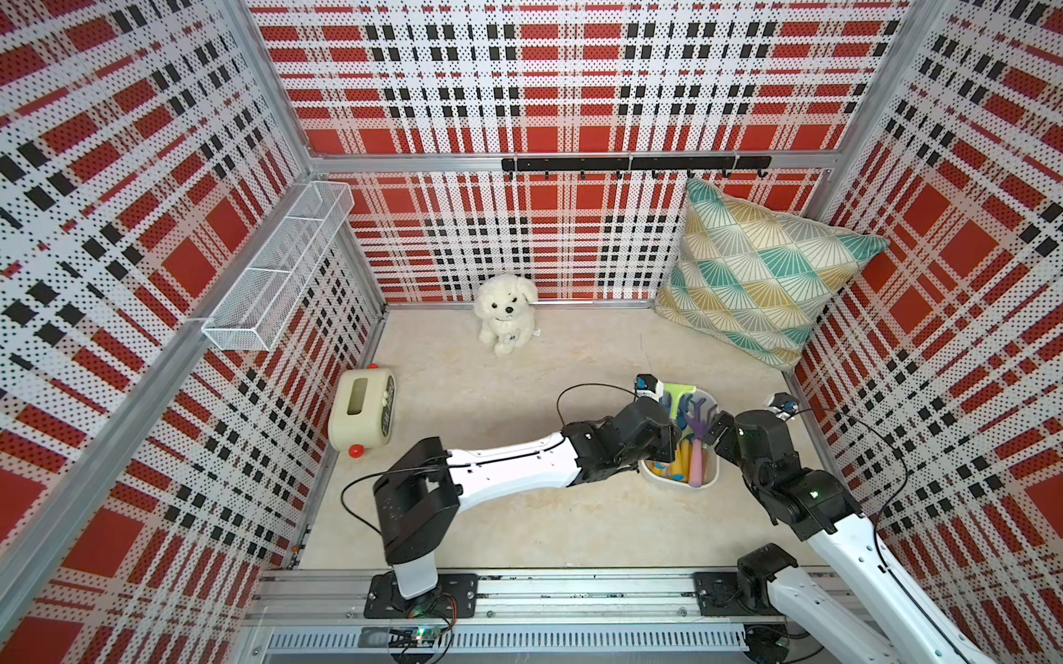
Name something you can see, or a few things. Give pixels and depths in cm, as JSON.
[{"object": "white plush dog toy", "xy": [504, 306], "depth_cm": 99.5}, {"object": "teal yellow patterned pillow", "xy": [752, 275], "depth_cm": 92.4}]
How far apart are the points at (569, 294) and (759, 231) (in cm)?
57.1
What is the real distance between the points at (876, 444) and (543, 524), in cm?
71.5
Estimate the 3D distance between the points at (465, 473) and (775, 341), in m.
0.84
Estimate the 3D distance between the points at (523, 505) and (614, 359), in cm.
45.2
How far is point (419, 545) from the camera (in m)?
0.45
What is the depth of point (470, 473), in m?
0.47
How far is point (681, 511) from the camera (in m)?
0.85
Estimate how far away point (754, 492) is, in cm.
59.0
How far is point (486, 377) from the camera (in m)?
1.07
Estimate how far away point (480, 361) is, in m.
1.11
